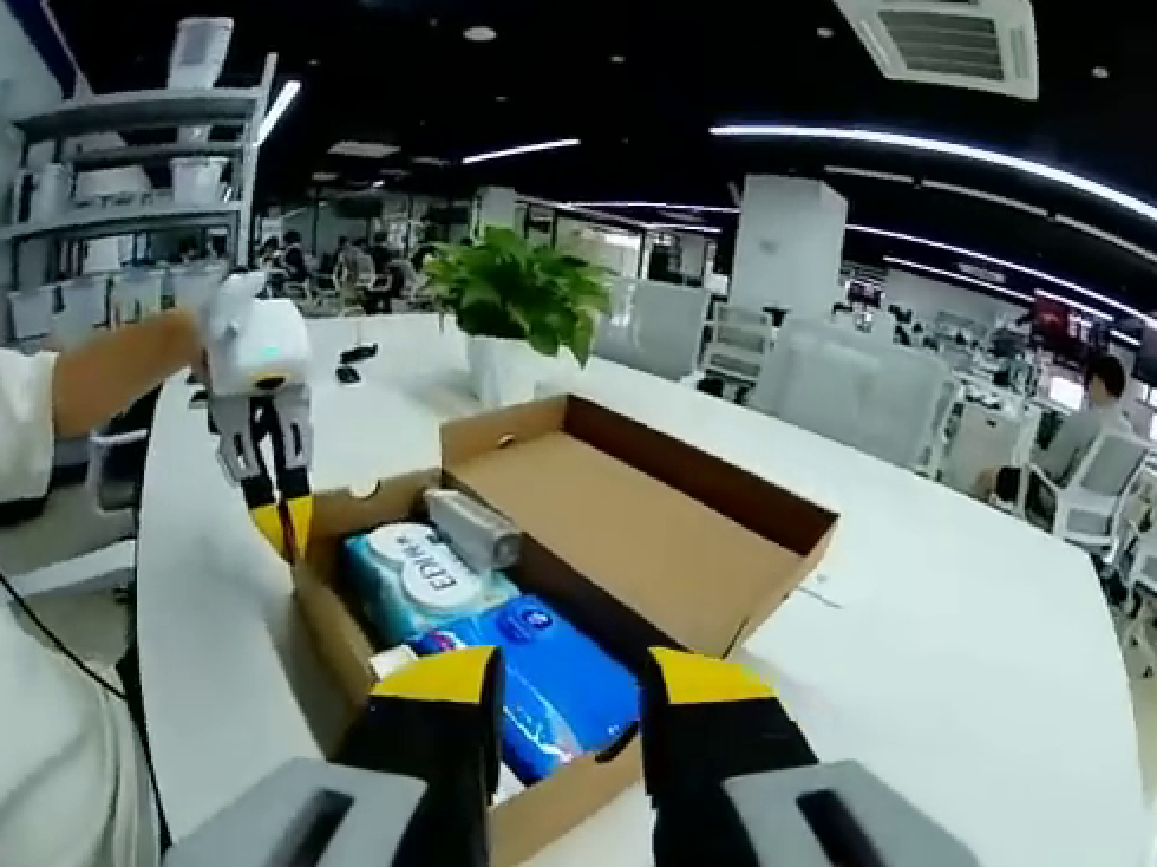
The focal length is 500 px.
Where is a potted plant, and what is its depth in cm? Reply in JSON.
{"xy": [520, 289], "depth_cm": 85.2}
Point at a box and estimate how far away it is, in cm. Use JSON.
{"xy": [574, 794], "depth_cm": 18.7}
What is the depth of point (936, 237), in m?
3.937
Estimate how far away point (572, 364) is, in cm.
133.5
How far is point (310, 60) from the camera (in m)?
2.750
